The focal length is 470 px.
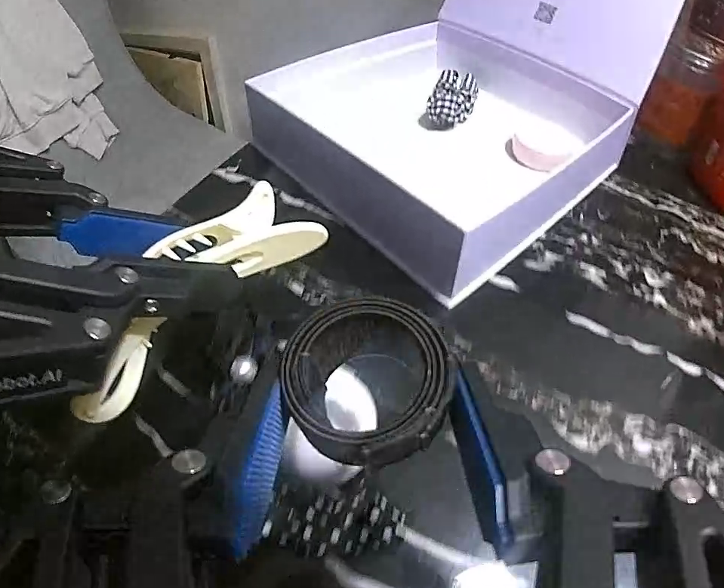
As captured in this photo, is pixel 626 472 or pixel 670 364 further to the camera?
pixel 670 364

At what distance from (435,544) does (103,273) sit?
0.553 ft

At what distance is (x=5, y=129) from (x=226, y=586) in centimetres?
80.5

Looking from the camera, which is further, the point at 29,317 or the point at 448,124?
the point at 448,124

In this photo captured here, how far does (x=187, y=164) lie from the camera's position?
818 millimetres

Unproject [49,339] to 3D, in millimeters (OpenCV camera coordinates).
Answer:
(-69, 12, 86)

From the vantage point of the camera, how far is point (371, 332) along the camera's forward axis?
4.96 inches

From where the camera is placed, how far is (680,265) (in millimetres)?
276

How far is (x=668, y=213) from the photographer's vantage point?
31.0 centimetres

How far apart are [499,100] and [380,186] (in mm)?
229

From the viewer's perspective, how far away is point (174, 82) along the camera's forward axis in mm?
887

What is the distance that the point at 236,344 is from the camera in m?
0.204

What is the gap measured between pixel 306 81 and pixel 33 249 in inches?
23.39

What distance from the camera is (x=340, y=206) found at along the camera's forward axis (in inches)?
11.95

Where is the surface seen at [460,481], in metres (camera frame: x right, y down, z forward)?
(0.045, 0.087, 0.200)

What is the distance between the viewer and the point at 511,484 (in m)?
0.076

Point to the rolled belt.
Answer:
[364,386]

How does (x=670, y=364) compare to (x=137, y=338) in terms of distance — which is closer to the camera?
(x=137, y=338)
